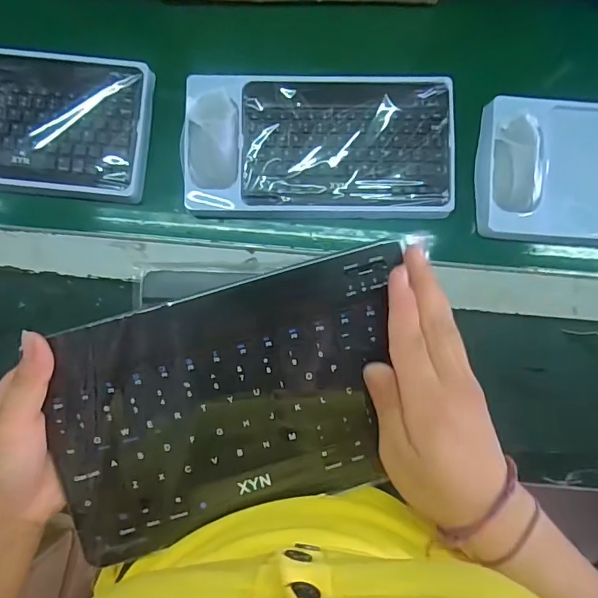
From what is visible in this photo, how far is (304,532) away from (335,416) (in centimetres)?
6.9

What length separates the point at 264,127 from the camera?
0.585m

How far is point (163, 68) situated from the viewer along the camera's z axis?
2.098 ft

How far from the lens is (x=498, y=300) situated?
59.4 centimetres

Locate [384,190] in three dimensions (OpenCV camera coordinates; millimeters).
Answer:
(102, -130, 579)

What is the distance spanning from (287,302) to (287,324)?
0.014m

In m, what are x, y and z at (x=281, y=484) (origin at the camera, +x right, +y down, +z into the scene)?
(-0.011, 0.118, 0.306)

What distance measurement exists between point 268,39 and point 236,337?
525mm

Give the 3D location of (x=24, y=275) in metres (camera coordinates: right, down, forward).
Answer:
(-0.338, -0.030, 0.595)

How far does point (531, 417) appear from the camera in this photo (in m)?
0.583

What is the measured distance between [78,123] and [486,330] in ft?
1.831

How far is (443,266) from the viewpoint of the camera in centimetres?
58.0

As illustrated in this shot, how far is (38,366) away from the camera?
28.1 centimetres

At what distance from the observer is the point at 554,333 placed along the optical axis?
599 millimetres

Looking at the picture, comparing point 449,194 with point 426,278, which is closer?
point 426,278

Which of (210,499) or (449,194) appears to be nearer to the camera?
(210,499)

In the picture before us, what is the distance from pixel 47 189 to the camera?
59.8 centimetres

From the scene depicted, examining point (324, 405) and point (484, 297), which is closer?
point (324, 405)

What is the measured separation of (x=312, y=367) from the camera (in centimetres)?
30.2

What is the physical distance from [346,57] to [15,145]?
0.451 m

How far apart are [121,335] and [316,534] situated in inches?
6.44
